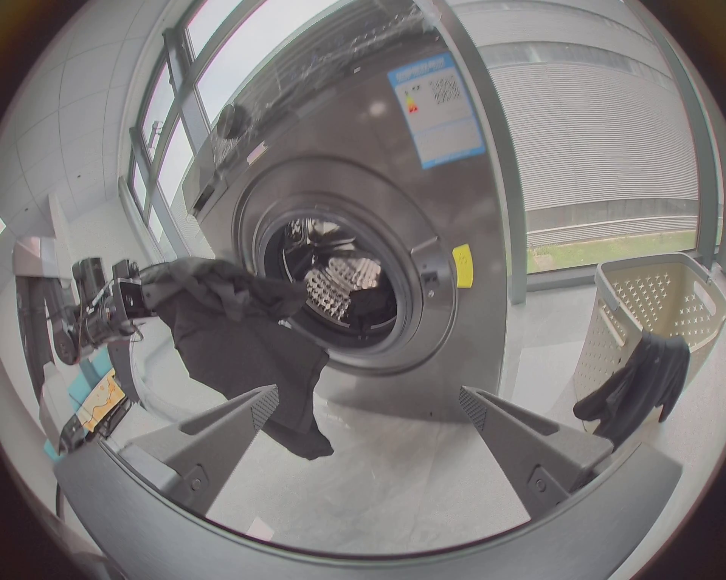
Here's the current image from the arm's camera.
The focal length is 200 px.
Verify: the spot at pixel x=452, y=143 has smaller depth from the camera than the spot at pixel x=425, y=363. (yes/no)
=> Yes
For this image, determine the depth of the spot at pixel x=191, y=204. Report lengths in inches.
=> About 13.4 in.
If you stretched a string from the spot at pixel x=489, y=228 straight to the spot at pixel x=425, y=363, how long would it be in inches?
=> It's about 10.3 in.
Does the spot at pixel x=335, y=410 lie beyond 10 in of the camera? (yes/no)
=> Yes
